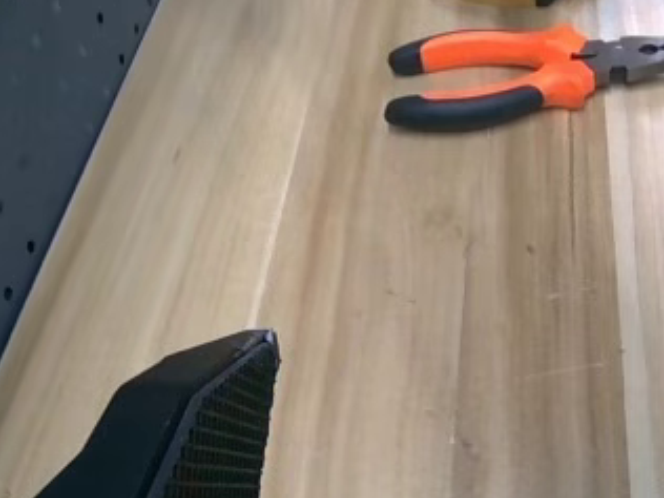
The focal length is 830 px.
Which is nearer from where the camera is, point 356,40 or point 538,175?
point 538,175

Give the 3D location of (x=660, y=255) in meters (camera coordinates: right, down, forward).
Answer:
(0.124, 0.002, 0.299)

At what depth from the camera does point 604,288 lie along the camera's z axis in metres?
0.296

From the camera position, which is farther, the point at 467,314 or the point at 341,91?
the point at 341,91

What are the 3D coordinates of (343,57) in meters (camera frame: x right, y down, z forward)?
(0.007, -0.095, 0.419)

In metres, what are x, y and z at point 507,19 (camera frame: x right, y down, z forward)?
(0.088, -0.115, 0.412)

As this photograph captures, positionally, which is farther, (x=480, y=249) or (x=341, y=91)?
(x=341, y=91)

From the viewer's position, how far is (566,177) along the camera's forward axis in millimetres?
334

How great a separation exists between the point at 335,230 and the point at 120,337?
93 millimetres

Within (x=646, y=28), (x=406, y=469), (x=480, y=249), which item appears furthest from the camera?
(x=646, y=28)

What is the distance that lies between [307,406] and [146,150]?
0.549ft

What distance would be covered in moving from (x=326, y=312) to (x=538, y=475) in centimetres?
10.4

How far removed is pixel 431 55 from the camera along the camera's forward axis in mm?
390

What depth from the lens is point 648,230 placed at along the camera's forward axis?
0.308 meters

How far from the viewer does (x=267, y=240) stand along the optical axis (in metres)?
0.350

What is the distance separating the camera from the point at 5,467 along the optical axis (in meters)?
0.309

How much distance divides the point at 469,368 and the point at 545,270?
5.1cm

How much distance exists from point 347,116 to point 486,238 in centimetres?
10.2

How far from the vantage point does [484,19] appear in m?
0.416

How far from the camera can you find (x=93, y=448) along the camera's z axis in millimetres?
74

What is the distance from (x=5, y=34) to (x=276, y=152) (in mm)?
116

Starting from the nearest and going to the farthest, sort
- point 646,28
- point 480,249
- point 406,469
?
point 406,469, point 480,249, point 646,28

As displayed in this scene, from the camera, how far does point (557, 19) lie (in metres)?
0.401
